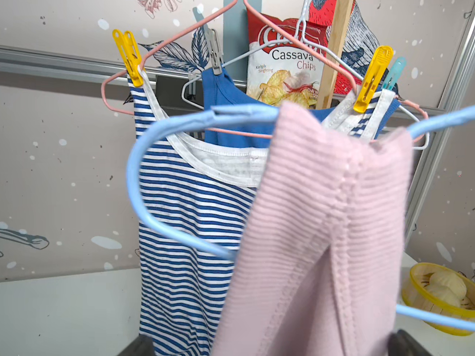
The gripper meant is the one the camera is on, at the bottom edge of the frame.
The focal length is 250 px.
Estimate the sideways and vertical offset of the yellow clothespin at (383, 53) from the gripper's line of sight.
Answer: right: 10.4 cm / up: 10.3 cm
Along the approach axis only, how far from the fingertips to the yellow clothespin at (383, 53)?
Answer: 19.0 cm
